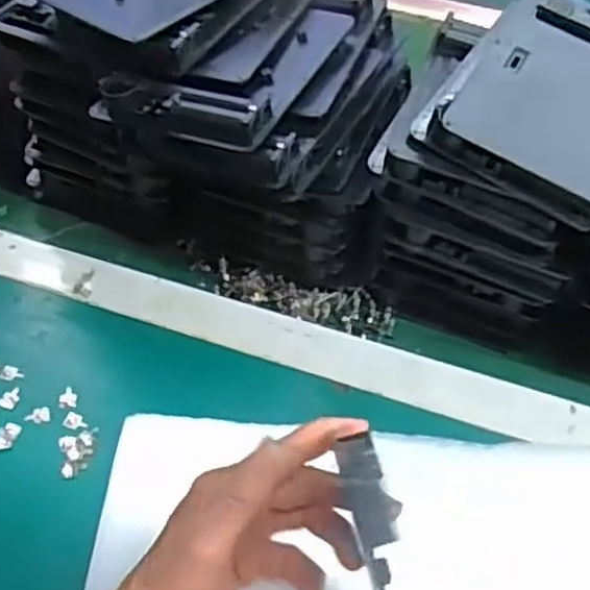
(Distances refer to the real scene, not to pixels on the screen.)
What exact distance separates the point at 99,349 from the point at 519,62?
310 mm

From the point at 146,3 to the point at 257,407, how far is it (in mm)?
251

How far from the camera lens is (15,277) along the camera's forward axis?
1.768ft

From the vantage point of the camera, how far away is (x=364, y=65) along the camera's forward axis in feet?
1.547

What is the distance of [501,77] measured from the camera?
1.430 ft

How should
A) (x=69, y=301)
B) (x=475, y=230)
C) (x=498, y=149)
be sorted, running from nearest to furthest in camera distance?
(x=498, y=149), (x=475, y=230), (x=69, y=301)

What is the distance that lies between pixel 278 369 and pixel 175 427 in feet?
0.261

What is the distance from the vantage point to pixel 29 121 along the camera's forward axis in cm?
53.6

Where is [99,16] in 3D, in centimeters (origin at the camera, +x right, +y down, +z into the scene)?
(-11.2, -16.0, 44.1)

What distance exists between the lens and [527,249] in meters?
0.451

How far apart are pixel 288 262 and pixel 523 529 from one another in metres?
0.230

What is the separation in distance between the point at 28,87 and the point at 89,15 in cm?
9.1

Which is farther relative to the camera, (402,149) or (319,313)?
(319,313)

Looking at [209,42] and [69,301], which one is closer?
[209,42]

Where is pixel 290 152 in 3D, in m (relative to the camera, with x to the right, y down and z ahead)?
(-0.003, -0.076, 0.416)

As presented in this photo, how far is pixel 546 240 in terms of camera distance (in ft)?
1.454

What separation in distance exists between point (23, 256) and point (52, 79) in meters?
0.130

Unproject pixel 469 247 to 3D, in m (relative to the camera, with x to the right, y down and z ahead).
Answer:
(0.103, -0.028, 0.466)

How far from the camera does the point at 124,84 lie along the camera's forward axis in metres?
0.432

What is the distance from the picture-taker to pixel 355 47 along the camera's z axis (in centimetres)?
47.5

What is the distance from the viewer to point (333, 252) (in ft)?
1.700

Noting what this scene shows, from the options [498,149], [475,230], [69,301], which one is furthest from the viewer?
[69,301]

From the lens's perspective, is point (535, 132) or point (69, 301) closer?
point (535, 132)
